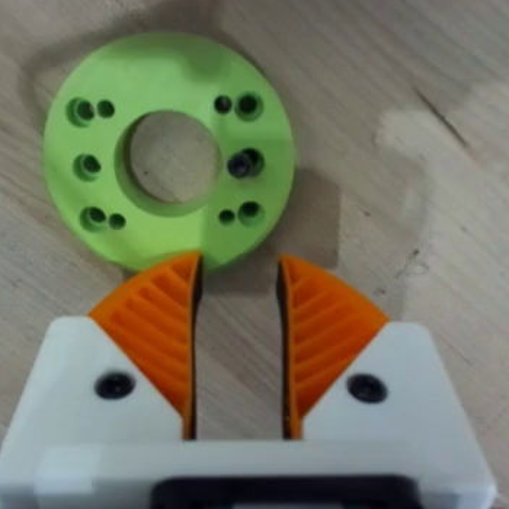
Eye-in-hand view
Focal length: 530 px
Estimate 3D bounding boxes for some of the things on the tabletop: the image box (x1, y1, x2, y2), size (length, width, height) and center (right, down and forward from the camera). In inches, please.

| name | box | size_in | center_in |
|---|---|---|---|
| green ring | [44, 33, 295, 270] | [3.4, 3.2, 0.9] | [-1.2, -1.4, 7.5] |

